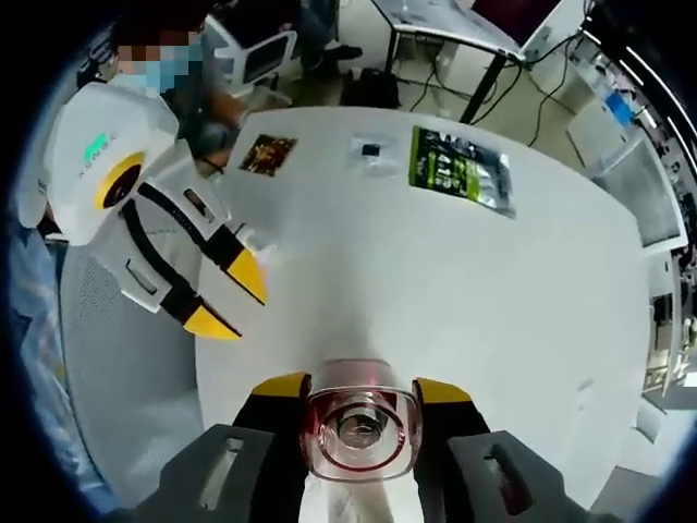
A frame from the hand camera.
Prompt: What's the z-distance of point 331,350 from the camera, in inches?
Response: approximately 8.6in

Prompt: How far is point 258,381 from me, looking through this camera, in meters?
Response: approximately 0.206m

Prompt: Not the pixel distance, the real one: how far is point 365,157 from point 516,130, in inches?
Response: approximately 76.7in

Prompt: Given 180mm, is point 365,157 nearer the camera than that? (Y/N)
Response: N

